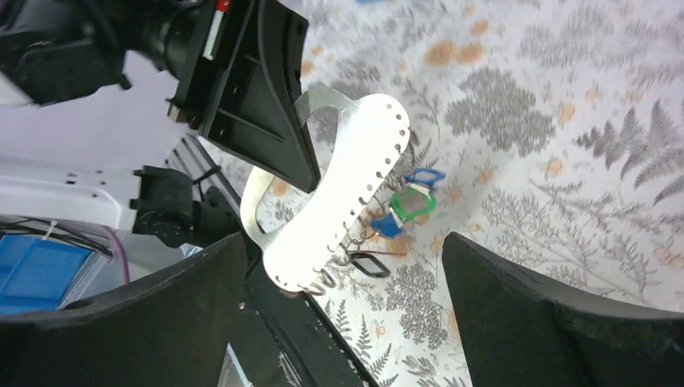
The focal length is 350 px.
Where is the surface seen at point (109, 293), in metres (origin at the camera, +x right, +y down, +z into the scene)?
(-0.057, 0.023, 0.083)

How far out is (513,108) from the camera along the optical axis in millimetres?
368

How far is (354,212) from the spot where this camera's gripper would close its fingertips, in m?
0.068

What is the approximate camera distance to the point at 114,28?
0.847 feet

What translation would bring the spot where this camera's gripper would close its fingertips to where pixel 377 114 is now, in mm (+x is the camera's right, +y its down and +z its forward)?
(20, -66, 52)

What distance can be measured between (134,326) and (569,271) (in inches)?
12.57

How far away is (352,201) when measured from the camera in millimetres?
216

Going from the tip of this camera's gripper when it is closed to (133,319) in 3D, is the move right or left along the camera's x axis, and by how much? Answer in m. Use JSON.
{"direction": "left", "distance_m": 0.043}

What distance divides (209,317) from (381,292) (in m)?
0.283

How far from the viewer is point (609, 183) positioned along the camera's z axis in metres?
0.296

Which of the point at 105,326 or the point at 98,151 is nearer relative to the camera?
the point at 105,326

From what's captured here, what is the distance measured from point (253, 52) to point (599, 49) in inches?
13.33

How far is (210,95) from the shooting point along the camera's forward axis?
0.742ft

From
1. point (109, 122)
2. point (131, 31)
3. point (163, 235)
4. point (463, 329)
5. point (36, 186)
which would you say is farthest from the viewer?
point (109, 122)

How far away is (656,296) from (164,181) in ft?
1.660

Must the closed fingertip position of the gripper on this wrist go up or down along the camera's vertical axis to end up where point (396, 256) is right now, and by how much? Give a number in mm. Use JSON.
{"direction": "down", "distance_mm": 46}

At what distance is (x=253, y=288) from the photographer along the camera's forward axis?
470 millimetres

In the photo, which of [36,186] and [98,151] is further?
[98,151]

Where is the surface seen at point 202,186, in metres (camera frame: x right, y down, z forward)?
(-0.259, -0.020, 0.630)

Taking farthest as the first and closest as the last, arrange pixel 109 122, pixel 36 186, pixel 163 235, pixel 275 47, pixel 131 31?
1. pixel 109 122
2. pixel 163 235
3. pixel 36 186
4. pixel 131 31
5. pixel 275 47

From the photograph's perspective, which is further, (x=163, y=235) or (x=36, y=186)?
(x=163, y=235)

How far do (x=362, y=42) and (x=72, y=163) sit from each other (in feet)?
1.894

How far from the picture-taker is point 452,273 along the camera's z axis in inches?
5.30

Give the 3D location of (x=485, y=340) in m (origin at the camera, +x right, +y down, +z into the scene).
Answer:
(0.041, 0.042, 0.103)

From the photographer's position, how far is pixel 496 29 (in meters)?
0.416

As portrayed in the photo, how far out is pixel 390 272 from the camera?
14.75 inches

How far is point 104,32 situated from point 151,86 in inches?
17.52
